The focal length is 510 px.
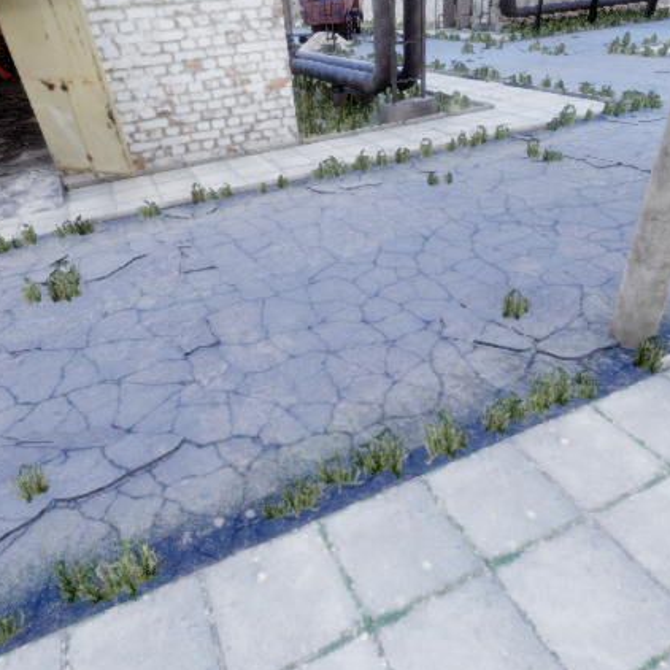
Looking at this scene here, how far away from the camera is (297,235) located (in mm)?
9405

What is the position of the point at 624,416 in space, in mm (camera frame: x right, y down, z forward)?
(2871, 813, 4938)

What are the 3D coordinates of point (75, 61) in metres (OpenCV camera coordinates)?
(-5.48, -5.78, 11.04)

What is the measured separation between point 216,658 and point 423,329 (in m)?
4.30

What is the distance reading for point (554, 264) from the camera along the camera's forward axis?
25.1ft

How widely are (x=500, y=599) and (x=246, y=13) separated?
47.1ft

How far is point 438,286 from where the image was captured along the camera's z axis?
7397mm

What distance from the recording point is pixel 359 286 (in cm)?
761

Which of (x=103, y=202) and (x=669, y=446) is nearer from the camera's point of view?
(x=669, y=446)

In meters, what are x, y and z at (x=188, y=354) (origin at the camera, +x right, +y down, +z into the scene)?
(-1.86, 0.26, 6.51)

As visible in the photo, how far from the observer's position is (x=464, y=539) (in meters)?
4.01

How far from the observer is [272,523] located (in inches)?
169

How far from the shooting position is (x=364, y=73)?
1674 centimetres

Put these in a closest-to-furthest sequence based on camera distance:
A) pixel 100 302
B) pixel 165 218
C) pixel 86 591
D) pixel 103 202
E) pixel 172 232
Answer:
pixel 86 591
pixel 100 302
pixel 172 232
pixel 165 218
pixel 103 202

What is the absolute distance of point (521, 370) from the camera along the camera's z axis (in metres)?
5.66

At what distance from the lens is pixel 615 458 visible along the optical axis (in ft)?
14.9

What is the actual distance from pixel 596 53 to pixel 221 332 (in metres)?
27.0

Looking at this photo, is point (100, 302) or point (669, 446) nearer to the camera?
point (669, 446)

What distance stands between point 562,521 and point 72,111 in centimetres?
1289

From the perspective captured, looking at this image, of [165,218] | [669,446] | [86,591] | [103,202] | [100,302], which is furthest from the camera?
[103,202]

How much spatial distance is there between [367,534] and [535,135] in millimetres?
12772

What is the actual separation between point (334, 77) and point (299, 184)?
28.9ft

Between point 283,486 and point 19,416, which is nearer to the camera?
point 283,486
